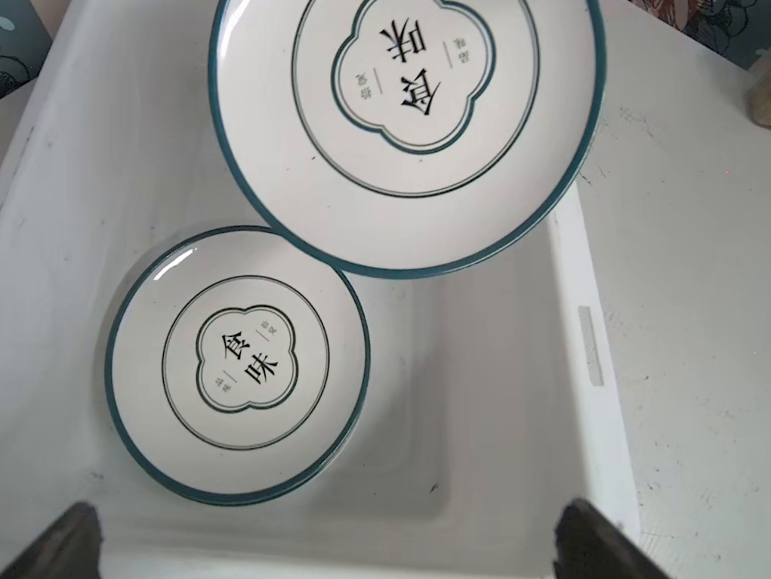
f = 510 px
Ignoring sideways offset, the matching plate seen at (408, 71) is ahead of the fingertips along the tool axis by 0.188 meters.
The lateral and vertical move bringing the gripper in line with the matching plate seen at (408, 71) is 0.042 meters right and 0.043 meters up.
